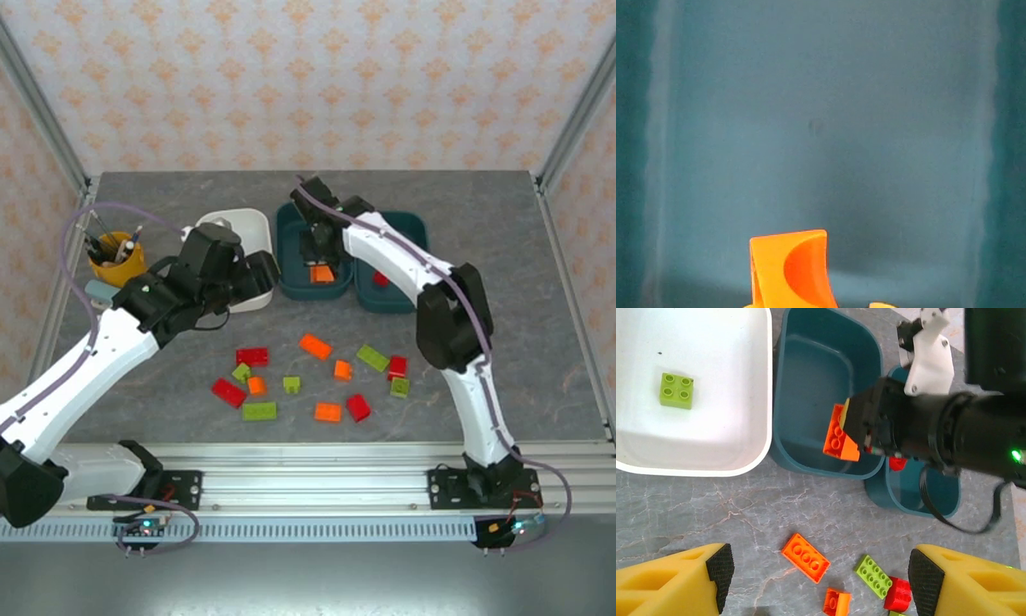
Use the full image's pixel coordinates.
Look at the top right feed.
> Where along the depth axis is the orange brick located at (790,276), counting from the camera? (Unit: centimeters)
Maybe 9.2 cm.
> Estimate the distance that separates the point at (862,147) and the orange brick located at (790,276). (Unit: centimeters)
Roughly 8.6 cm.
> What's the distance from my viewpoint to the point at (912,231)? (Unit: centimeters)
It's about 16.8 cm away.
> Compare the point at (793,287) with the point at (726,289): which one is closer to the camera?
The nearer one is the point at (793,287).
